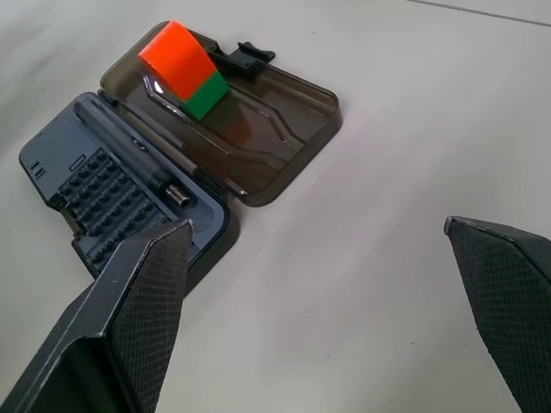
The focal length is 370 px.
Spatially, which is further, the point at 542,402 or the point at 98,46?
the point at 98,46

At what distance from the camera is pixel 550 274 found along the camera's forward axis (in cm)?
6.7

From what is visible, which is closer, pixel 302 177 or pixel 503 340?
pixel 503 340

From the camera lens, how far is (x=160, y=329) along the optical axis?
0.076 metres

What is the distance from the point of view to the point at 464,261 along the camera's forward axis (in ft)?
0.314

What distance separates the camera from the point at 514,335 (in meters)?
0.075

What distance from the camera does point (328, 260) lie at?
185 millimetres

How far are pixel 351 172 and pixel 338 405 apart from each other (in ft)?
0.383

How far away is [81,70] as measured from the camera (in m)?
0.364

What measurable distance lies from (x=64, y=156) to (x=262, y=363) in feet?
0.690

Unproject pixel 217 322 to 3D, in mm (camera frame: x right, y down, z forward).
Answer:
(-29, 59, 186)

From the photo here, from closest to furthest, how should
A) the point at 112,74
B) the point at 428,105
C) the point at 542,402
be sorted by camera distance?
the point at 542,402
the point at 428,105
the point at 112,74

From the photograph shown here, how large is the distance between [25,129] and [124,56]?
0.119m

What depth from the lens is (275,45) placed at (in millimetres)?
289

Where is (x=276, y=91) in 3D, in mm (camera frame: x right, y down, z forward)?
(1, -77, 250)

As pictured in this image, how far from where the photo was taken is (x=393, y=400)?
14.5cm

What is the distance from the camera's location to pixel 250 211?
0.213 meters

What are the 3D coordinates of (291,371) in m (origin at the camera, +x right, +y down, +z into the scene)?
(0.007, 0.074, 0.165)

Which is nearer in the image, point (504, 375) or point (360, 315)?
point (504, 375)

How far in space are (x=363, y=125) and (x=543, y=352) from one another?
172 mm

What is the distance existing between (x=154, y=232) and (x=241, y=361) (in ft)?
0.370

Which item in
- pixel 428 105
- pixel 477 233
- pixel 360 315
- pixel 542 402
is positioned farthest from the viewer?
pixel 428 105

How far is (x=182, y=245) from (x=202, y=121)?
0.182 metres
